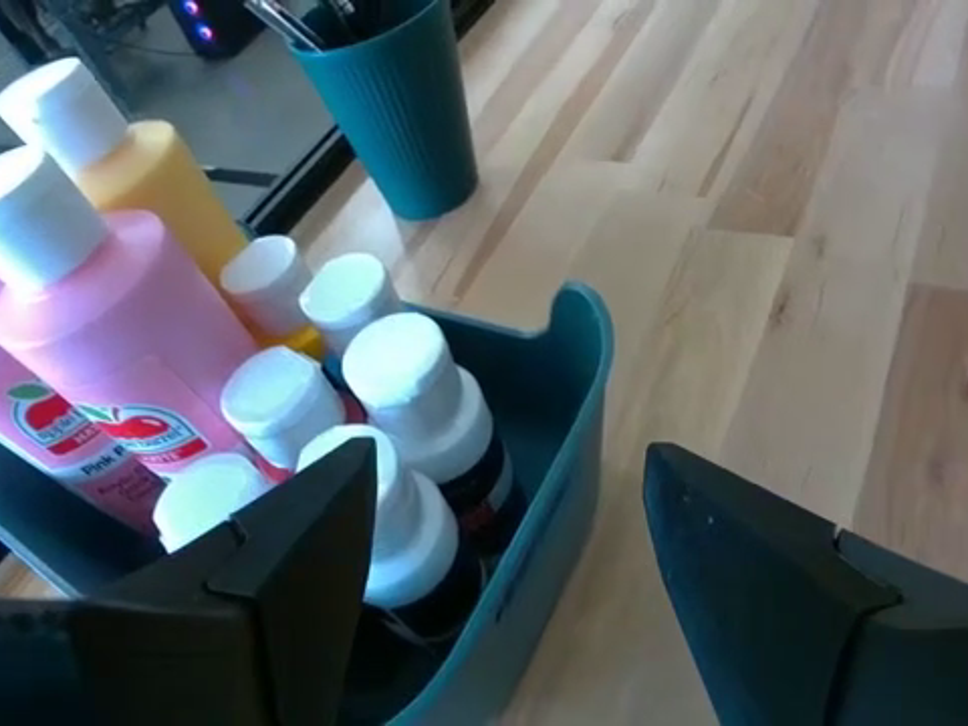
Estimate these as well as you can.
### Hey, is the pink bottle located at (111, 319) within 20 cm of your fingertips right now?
yes

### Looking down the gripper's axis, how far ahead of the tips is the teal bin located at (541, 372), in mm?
roughly 116 mm

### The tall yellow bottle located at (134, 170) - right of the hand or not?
no

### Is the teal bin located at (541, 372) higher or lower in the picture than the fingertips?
higher

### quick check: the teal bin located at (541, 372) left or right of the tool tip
right

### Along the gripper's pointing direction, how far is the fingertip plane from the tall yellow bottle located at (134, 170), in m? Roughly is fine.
roughly 0.10 m

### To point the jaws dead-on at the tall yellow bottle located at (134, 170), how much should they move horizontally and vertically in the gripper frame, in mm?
left by 105 mm, then up by 45 mm

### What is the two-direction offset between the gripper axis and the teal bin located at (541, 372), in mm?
right by 20 mm, then down by 23 mm

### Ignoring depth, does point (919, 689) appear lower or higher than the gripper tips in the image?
lower

